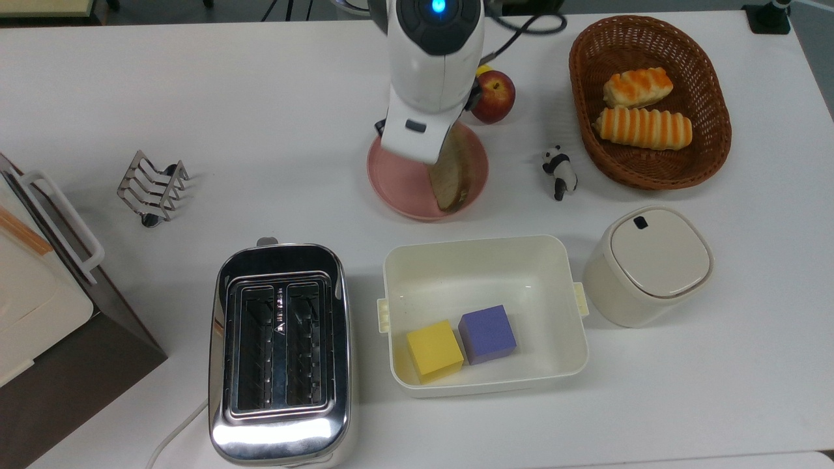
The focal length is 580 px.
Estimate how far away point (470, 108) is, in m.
0.77
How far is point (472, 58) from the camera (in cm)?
50.0
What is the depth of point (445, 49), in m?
0.47
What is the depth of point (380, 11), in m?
0.53
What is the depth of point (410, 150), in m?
0.61
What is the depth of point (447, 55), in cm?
47.8
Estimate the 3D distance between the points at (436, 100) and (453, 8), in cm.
11.7
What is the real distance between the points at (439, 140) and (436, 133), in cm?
0.8
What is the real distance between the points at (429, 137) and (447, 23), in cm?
15.5
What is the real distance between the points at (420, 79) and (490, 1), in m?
0.12
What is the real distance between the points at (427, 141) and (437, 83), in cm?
9.8
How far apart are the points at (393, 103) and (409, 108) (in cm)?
1.7
